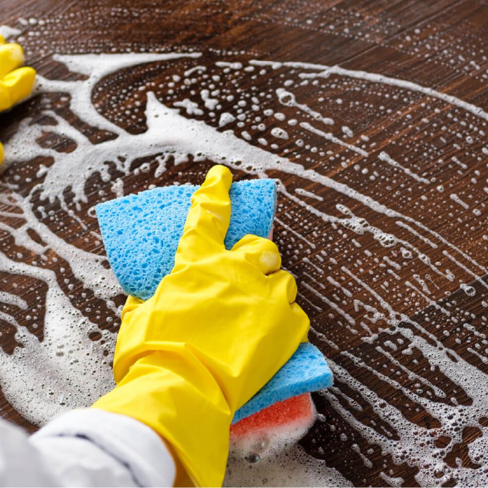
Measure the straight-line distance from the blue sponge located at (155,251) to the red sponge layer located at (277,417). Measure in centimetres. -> approx. 15.2 centimetres
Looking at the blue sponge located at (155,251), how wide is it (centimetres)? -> approx. 13.0 centimetres
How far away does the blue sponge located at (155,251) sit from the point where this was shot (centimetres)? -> approx. 59.8 centimetres
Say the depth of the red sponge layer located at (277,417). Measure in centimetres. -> approx. 60.1 centimetres
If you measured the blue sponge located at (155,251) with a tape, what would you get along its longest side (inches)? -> approx. 8.0 inches
